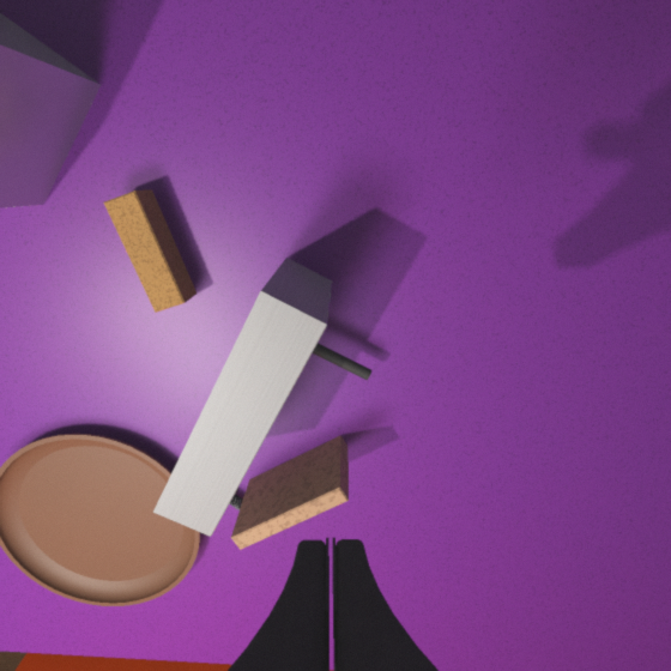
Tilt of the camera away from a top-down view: 19 degrees
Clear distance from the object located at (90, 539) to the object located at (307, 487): 0.038 meters
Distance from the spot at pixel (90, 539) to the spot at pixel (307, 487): 0.177 meters
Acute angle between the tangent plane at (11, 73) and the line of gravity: 0 degrees
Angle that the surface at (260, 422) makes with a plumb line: 90 degrees
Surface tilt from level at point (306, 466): 90 degrees
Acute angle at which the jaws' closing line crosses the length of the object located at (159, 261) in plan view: 72 degrees
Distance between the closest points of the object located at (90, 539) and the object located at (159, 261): 0.095 meters
